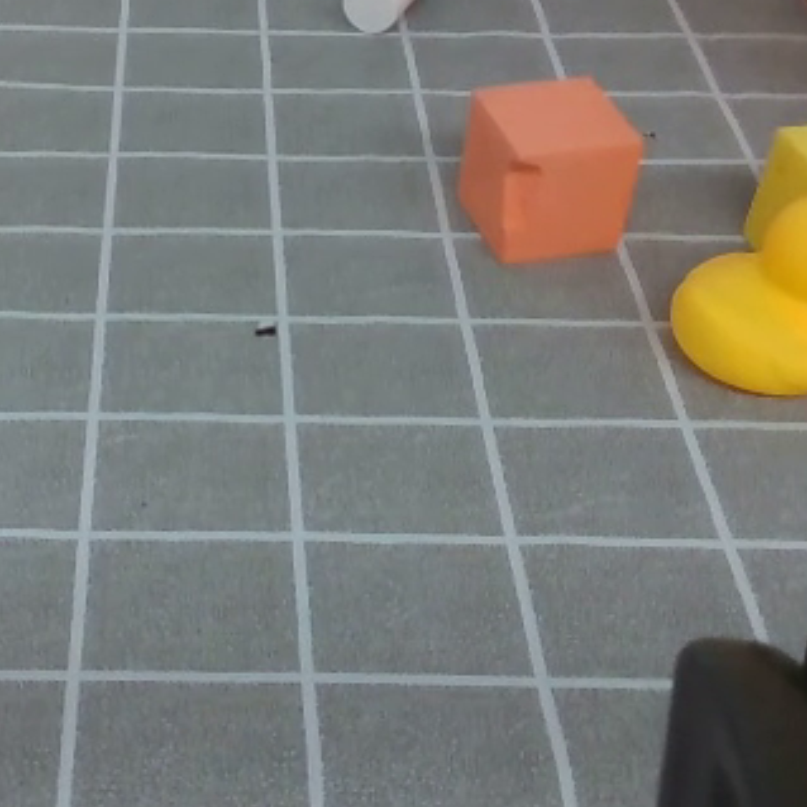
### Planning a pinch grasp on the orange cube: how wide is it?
4.9 cm

